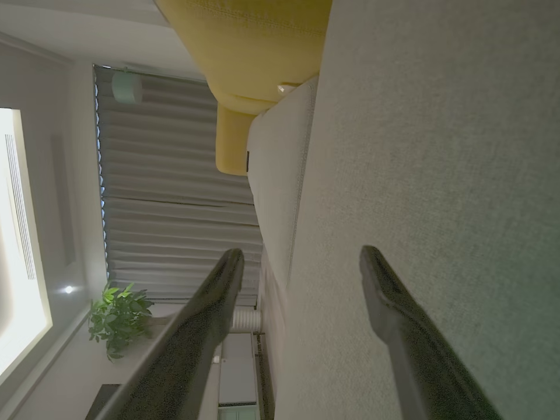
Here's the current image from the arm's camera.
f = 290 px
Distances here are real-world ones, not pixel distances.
Between the spot at pixel column 366, row 403 and the spot at pixel column 349, row 403, what's the distance? Roughly is fine.
=> Roughly 3 cm
From where this photo was taken, how far away is the spot at pixel column 515, row 246? Roughly is fine.
=> Roughly 11 cm
Quick one: the spot at pixel column 388, row 27 or the spot at pixel column 237, row 31, which is farther out from the camera?
=> The spot at pixel column 237, row 31
Looking at this photo, what's the depth of the spot at pixel column 149, row 144? Roughly is fine.
=> Roughly 361 cm
distance camera the spot at pixel column 349, row 403
Roughly is fine.
=> Roughly 21 cm
